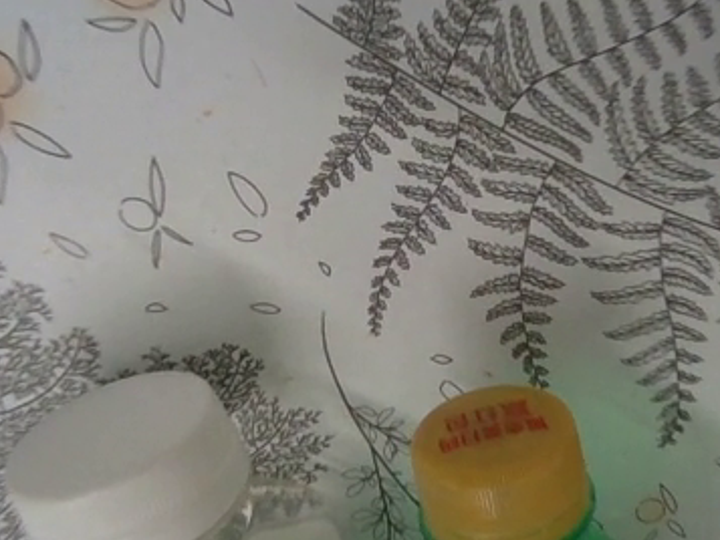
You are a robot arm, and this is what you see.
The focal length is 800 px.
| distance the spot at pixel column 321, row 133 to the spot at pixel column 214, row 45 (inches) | 0.9 |
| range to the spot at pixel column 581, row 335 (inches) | 6.4 |
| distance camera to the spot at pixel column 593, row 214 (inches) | 6.0 |
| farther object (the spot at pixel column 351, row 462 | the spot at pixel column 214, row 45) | spot at pixel column 351, row 462 |
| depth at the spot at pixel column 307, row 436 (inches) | 6.8 |
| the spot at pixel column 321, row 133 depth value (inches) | 5.8 |
